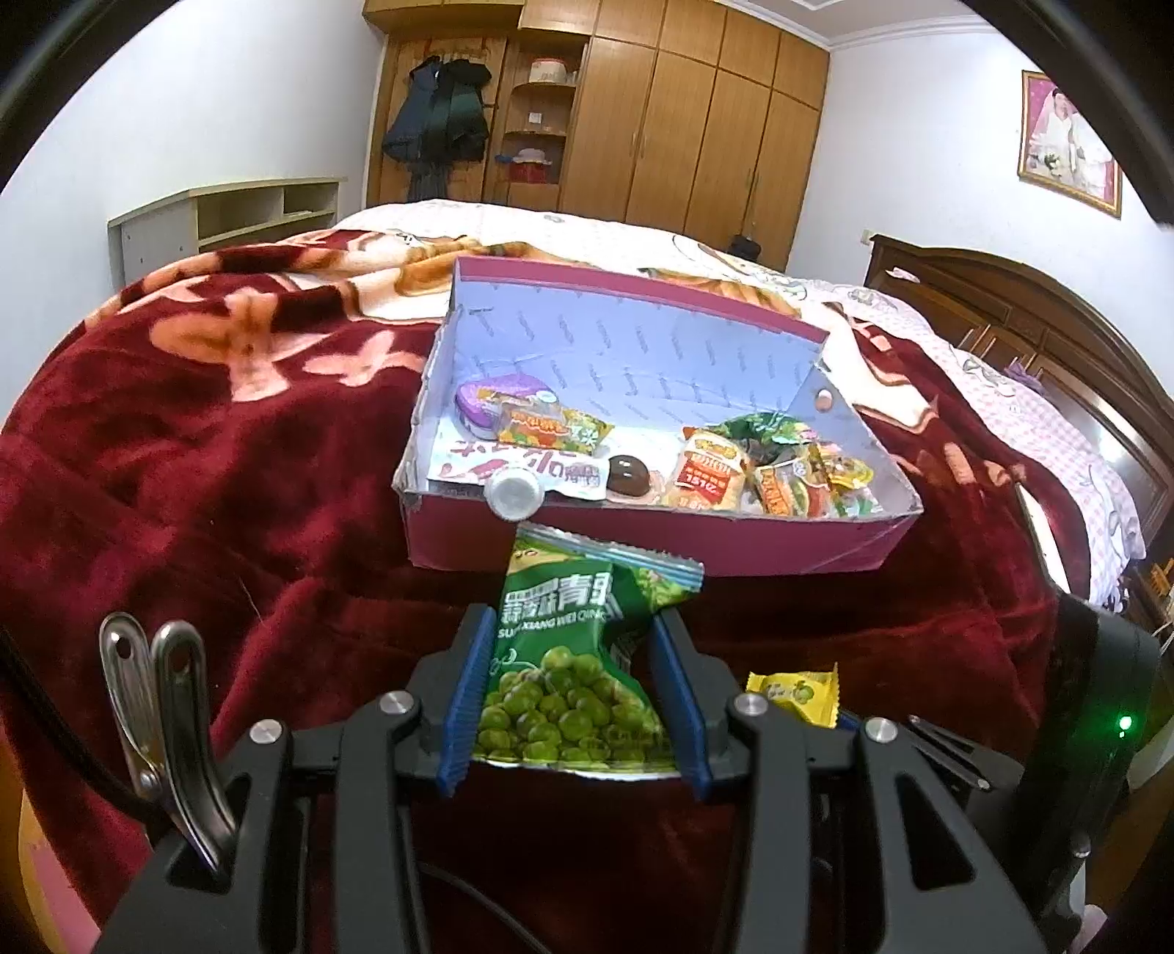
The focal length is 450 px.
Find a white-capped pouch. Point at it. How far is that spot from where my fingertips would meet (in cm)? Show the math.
Where the fingertips would meet: at (566, 619), depth ≈ 13.1 cm
White-capped pouch: at (514, 500), depth ≈ 13.4 cm
Ahead = object depth - fingertip depth = 13.4 - 13.1 = 0.3 cm
Right of the fingertips ≈ -1.5 cm
Down from the fingertips ≈ -3.5 cm
Distance = √(ahead² + right² + down²) = √(0.3² + (-1.5)² + (-3.5)²) = 3.8 cm
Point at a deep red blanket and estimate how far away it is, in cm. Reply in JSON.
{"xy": [184, 456], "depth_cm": 17.1}
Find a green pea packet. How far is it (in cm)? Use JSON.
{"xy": [566, 661], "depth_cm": 9.8}
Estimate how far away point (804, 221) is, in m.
2.274
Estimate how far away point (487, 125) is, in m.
2.239
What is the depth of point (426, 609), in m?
0.172
